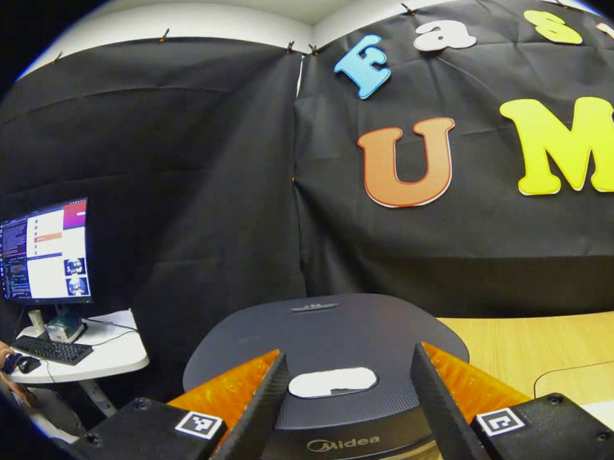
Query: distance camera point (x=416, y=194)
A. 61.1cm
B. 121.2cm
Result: A. 61.1cm
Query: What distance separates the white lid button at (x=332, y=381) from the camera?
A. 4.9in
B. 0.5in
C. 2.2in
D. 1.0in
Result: A. 4.9in
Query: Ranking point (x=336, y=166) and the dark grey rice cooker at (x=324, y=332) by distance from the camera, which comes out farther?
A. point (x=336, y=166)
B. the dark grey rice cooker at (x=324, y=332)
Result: A. point (x=336, y=166)
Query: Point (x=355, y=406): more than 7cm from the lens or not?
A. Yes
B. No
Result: A. Yes
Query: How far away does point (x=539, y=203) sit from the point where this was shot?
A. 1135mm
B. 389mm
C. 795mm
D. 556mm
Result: B. 389mm
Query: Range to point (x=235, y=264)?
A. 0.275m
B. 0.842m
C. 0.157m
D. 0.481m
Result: B. 0.842m
